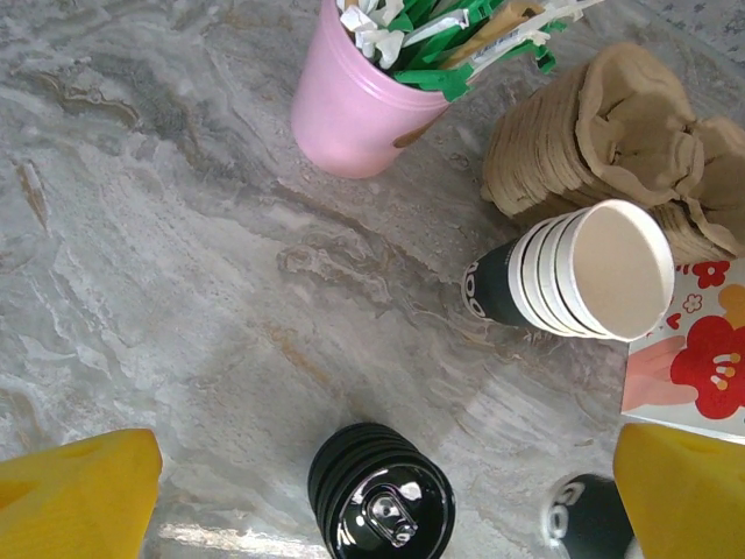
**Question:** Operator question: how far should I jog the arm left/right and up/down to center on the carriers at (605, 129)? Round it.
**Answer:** Right: 7 inches; up: 1 inch

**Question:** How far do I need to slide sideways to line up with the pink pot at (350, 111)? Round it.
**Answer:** Left: 1 inch

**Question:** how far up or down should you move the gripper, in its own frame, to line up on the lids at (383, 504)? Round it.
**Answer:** Down: 8 inches

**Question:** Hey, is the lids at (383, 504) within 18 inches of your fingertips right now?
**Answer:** Yes

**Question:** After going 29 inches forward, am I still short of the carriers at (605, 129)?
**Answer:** No

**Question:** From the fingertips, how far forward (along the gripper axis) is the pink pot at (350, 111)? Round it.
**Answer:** 10 inches

